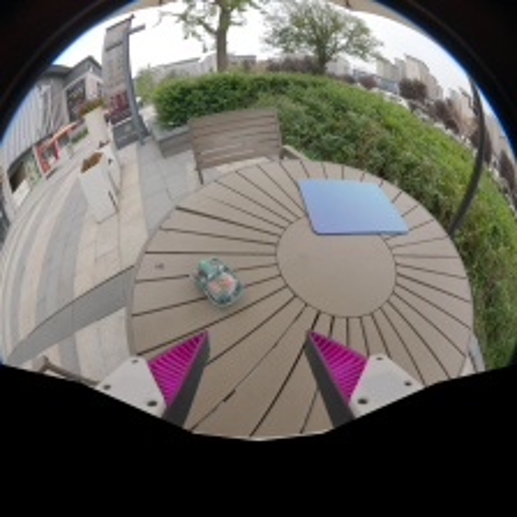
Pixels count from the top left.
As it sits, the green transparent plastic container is 3.0 cm tall.
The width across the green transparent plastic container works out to 5.5 cm.
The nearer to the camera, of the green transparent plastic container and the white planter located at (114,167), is the green transparent plastic container.
